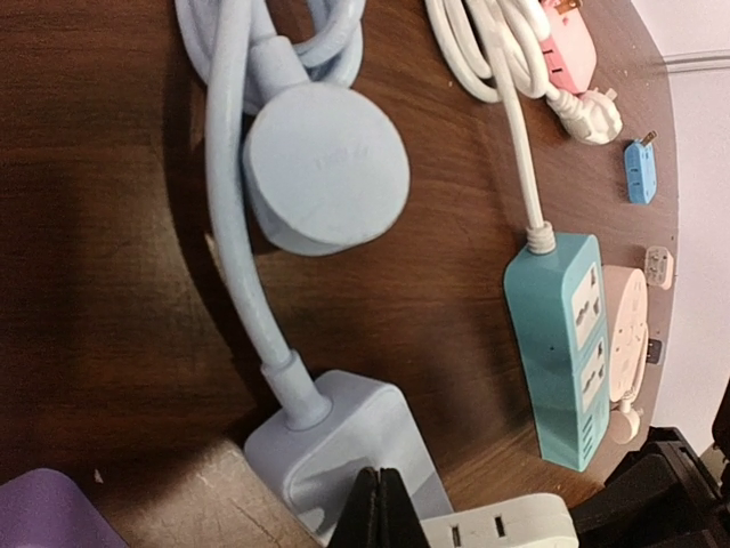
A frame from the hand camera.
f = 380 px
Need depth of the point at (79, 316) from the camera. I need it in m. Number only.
0.074
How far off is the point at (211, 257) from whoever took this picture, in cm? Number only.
9.3
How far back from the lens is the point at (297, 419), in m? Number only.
0.092
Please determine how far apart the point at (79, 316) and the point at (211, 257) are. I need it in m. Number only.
0.038
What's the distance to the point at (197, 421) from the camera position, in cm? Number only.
9.5
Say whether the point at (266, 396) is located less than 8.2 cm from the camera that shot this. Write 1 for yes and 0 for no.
0
